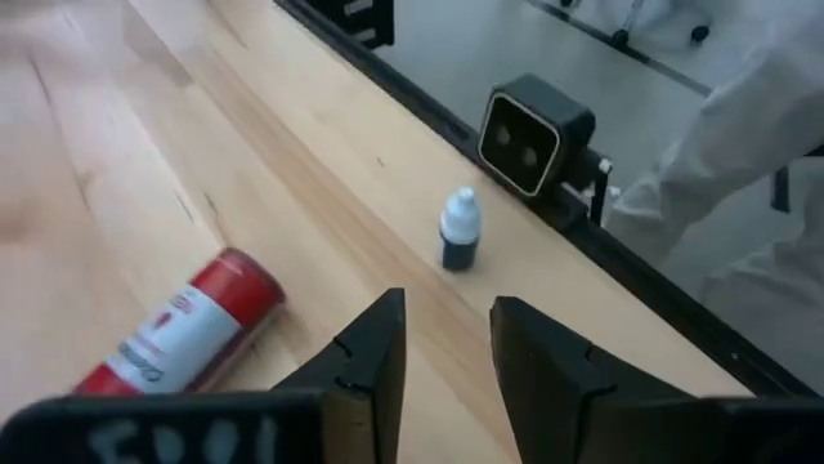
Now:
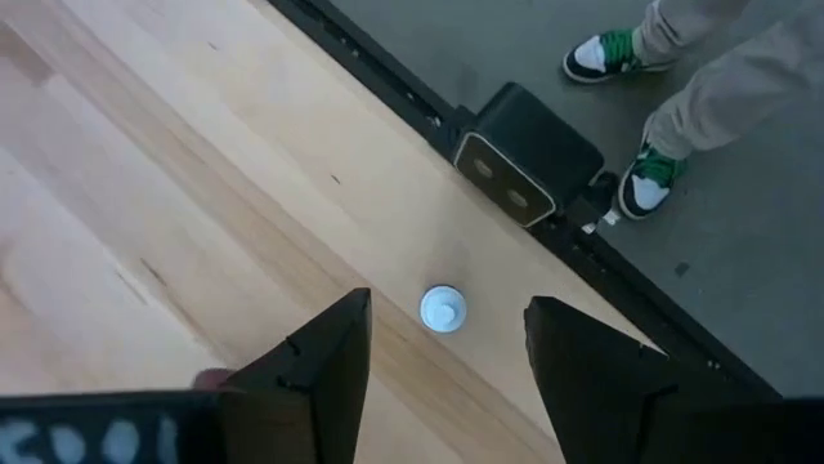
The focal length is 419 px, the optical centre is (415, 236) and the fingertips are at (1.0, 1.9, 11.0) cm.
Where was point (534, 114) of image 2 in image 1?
[543, 86]
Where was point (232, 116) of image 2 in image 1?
[311, 117]
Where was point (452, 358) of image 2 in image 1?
[466, 307]
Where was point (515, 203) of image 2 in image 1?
[526, 163]
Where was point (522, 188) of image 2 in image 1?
[531, 138]
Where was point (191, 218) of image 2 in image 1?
[256, 172]
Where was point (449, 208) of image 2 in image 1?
[473, 195]
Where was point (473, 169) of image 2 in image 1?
[494, 143]
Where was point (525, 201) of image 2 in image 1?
[534, 154]
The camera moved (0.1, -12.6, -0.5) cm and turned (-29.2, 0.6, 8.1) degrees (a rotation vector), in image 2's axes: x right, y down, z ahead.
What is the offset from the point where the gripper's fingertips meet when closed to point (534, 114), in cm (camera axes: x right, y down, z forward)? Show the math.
In image 1: (543, 86)
Lens distortion: small
With the camera's turn undone = (543, 86) rotated by (29.2, -0.6, -8.1) degrees = (542, -271)
Disparity in y = -271 - 114 = -385 px
Pixels from centre = -271 - 236 = -507 px
Depth = (focal length · move down - pixels from centre · move ahead) / disparity = (419 · (-12.6) - (-507) · (-0.5)) / (-385) = (-5279.4 - 253.5) / (-385) = -5532.9 / (-385) = 14.4 cm
Right of the camera = (x - centre x) · depth / focal length = (534 - 415) · 14.4 / 419 = 4.1 cm
Down from the camera = (y - centre y) · depth / focal length = (114 - 236) · 14.4 / 419 = -4.2 cm
From the fingertips = (right, down, depth) - fingertips = (4.1, -4.2, 14.4) - (1.0, 1.9, 11.0) = (3.1, -6.1, 3.4) cm
Between the fingers? no
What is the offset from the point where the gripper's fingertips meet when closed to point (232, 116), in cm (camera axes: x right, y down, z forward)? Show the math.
In image 1: (311, 117)
Lens distortion: small
With the camera's turn undone = (311, 117) rotated by (29.2, -0.6, -8.1) degrees = (229, -158)
Disparity in y = -158 - 116 = -274 px
Pixels from centre = -158 - 236 = -394 px
Depth = (focal length · move down - pixels from centre · move ahead) / disparity = (419 · (-12.6) - (-394) · (-0.5)) / (-274) = (-5279.4 - 197) / (-274) = -5476.4 / (-274) = 20.0 cm
Right of the camera = (x - centre x) · depth / focal length = (232 - 415) · 20.0 / 419 = -8.7 cm
Down from the camera = (y - centre y) · depth / focal length = (116 - 236) · 20.0 / 419 = -5.7 cm
From the fingertips = (right, down, depth) - fingertips = (-8.7, -5.7, 20.0) - (1.0, 1.9, 11.0) = (-9.7, -7.6, 9.0) cm
Between the fingers? no
